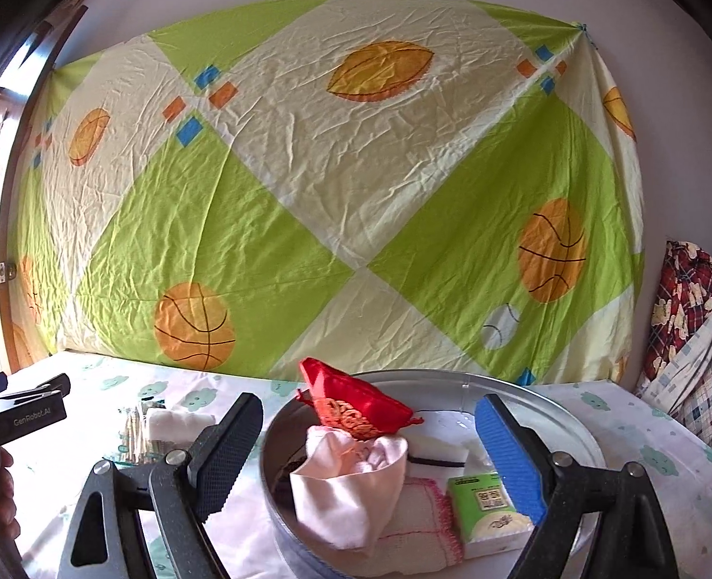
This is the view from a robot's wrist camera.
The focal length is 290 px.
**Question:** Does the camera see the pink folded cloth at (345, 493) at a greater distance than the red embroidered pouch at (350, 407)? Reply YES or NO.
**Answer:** NO

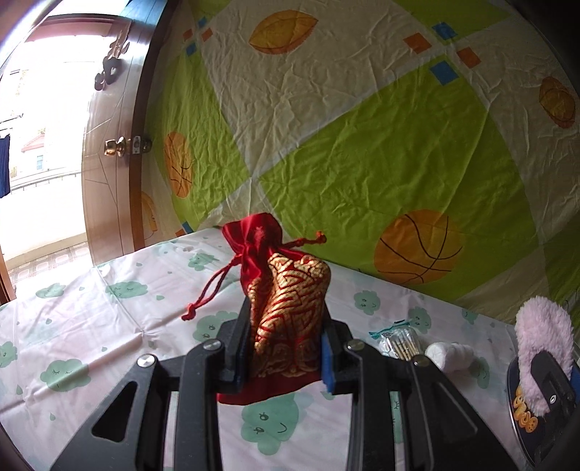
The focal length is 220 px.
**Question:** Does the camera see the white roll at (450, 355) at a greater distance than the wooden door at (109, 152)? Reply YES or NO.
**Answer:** NO

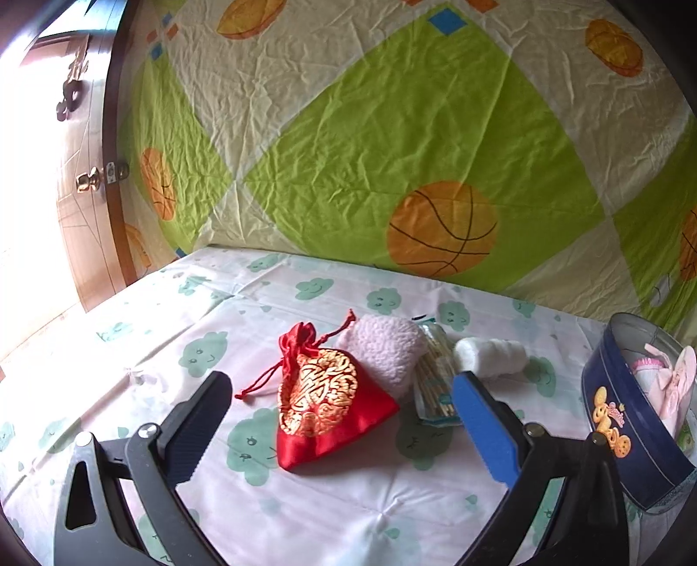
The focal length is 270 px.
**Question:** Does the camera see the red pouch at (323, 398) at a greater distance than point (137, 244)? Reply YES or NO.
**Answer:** NO

